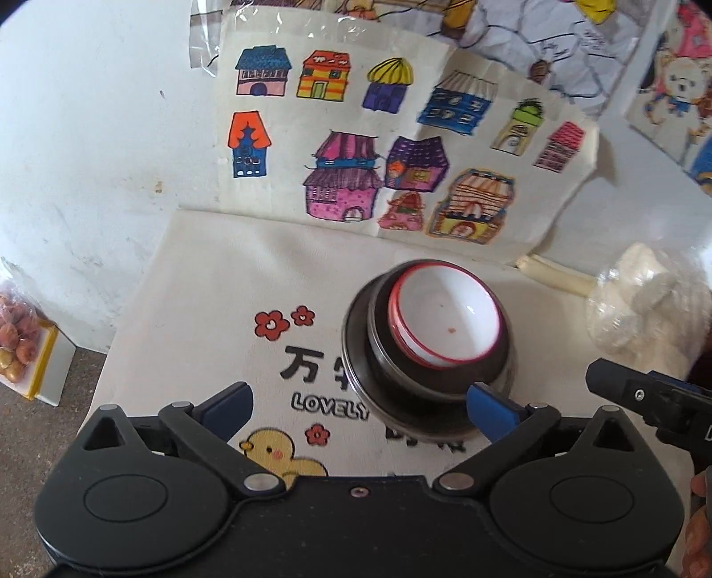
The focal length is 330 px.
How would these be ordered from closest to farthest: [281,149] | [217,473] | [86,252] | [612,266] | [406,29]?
[217,473] < [406,29] < [281,149] < [612,266] < [86,252]

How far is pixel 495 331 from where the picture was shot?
249mm

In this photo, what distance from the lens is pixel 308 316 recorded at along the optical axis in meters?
0.308

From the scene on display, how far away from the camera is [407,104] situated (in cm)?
24.7

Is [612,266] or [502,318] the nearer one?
[502,318]

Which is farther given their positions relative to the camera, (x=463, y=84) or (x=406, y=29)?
(x=463, y=84)

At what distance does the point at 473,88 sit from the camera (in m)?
0.227

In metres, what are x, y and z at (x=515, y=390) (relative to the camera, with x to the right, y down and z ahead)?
(0.157, 0.086, 0.304)

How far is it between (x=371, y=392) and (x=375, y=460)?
60mm

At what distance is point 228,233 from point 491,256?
12.23 inches

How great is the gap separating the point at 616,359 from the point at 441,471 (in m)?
0.306

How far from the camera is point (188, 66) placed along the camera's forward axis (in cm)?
20.9

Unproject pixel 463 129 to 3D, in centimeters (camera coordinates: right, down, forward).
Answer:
(9.5, -16.2, 26.4)

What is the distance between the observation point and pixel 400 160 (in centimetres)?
29.6

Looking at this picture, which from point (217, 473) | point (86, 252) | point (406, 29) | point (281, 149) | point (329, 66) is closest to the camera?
point (217, 473)

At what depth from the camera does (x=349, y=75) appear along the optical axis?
22.8cm

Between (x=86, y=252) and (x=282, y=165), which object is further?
(x=86, y=252)

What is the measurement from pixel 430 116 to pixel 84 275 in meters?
0.637

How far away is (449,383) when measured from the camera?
23.3cm

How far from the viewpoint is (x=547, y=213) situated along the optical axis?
0.332 meters

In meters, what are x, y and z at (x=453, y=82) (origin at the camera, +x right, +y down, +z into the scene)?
(0.077, -0.186, 0.225)

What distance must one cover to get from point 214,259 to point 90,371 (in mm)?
897

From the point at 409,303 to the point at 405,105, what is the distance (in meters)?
0.172
